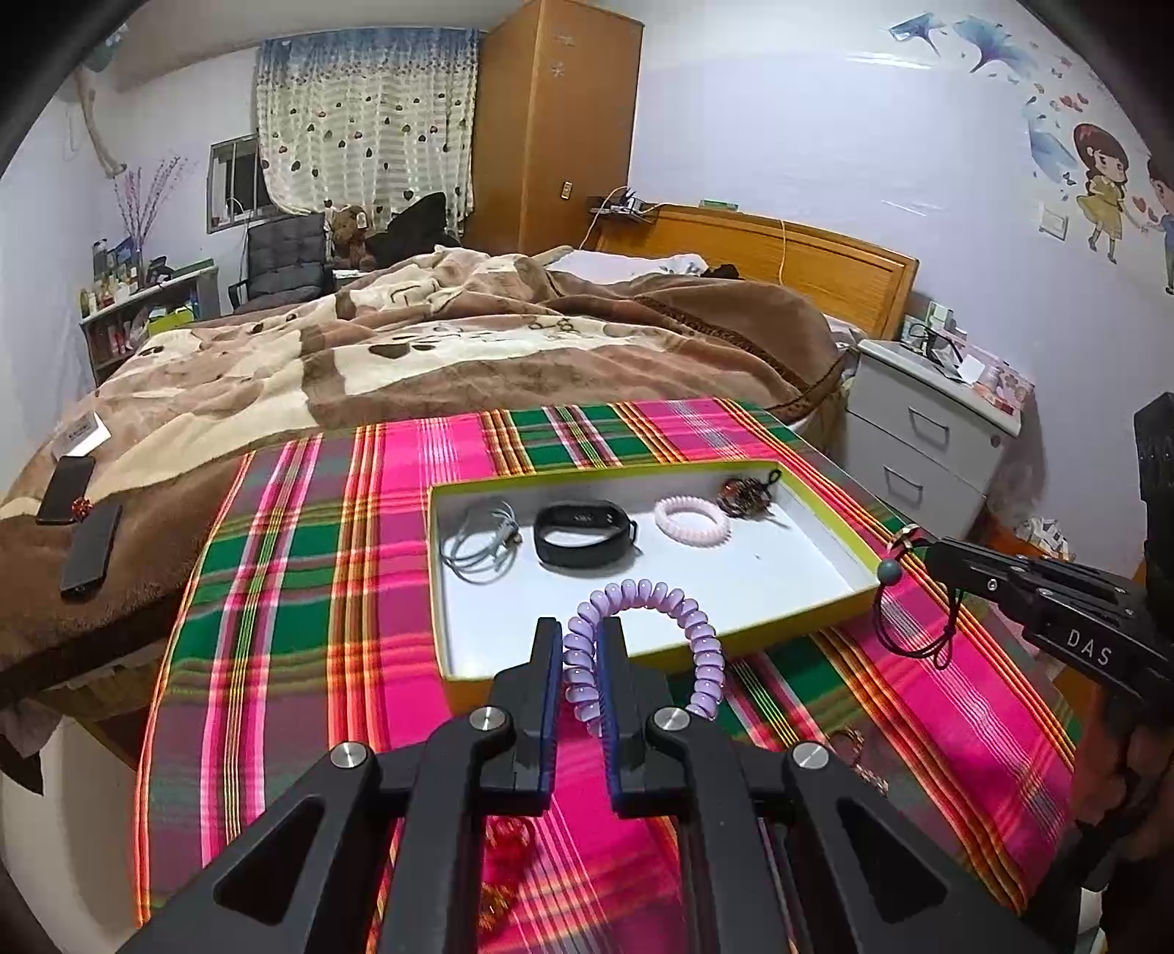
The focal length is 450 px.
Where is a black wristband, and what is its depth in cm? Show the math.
Position in the image: (593, 514)
Endpoints: (533, 534), (635, 534)
Span in the image = 635 - 533 = 102 px
True span ~ 6.9 cm
Distance = focal length * true span / span in the image = 450 * 6.9 / 102 = 30.4 cm
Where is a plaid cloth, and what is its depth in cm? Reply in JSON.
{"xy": [299, 647], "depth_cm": 20.8}
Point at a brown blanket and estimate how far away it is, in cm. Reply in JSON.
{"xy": [523, 323], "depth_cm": 98.3}
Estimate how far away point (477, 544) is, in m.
0.292
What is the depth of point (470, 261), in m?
1.265
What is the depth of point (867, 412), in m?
0.831
